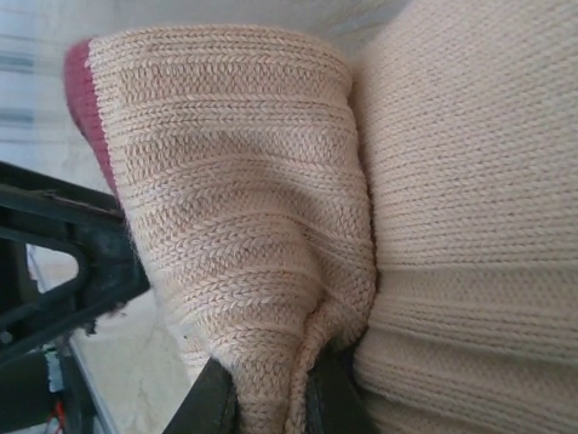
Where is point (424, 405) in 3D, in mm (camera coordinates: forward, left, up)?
(83, -23, -32)

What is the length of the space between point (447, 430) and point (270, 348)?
32 millimetres

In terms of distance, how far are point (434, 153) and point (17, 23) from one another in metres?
0.666

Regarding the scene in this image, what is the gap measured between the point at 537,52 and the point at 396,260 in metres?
0.041

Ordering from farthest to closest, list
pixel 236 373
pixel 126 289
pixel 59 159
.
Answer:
pixel 59 159 > pixel 126 289 > pixel 236 373

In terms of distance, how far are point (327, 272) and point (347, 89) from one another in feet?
0.118

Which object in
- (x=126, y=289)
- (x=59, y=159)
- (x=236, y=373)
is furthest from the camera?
(x=59, y=159)

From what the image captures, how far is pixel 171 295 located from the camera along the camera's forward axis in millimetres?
84

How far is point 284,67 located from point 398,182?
0.097 feet

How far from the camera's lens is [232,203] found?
0.084 metres

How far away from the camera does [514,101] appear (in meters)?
0.073

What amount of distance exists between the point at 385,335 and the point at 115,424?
25.9cm

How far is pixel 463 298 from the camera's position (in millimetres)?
80

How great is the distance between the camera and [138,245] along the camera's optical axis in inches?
3.38

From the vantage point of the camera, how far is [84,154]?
338 millimetres

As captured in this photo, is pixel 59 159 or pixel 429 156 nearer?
pixel 429 156

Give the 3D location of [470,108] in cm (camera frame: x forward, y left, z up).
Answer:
(7.7, -2.9, 1.7)

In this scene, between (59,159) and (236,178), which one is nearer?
(236,178)

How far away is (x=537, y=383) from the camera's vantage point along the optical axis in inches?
2.80

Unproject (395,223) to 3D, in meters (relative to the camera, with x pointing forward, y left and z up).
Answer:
(0.089, -0.020, -0.001)

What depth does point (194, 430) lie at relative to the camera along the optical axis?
0.206 ft

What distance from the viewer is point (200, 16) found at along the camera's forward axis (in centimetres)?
16.6

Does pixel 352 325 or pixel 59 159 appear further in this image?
pixel 59 159
